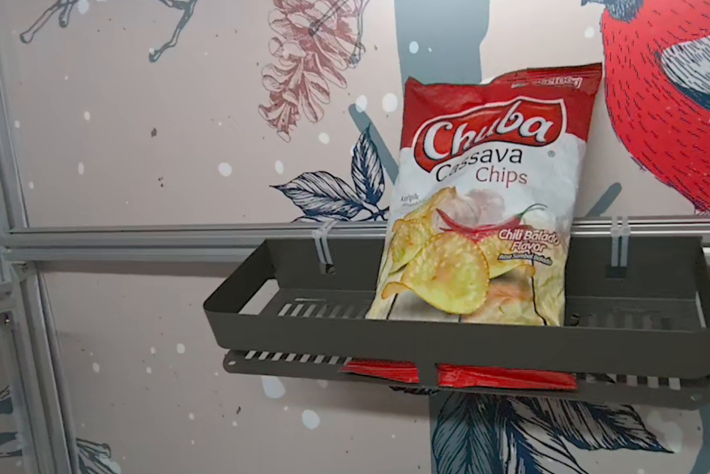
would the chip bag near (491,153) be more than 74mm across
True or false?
True.
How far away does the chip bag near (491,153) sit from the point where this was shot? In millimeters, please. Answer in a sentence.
From the lens, the chip bag near (491,153) is about 450mm away.
